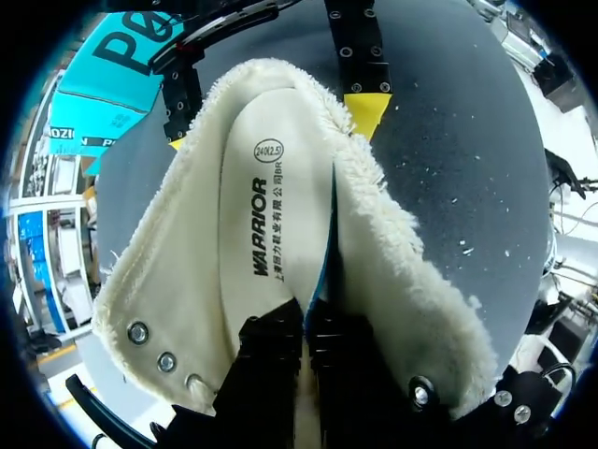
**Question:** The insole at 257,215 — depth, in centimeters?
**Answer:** about 9.9 centimeters

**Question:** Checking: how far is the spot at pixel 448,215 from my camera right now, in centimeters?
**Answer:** about 8.9 centimeters

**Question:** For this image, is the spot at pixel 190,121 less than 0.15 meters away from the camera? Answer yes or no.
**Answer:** yes

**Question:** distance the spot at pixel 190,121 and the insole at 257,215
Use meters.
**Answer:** about 0.064 meters

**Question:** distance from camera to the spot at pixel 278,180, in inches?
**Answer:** about 3.7 inches

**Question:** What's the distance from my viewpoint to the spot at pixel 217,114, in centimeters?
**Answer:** about 7.9 centimeters

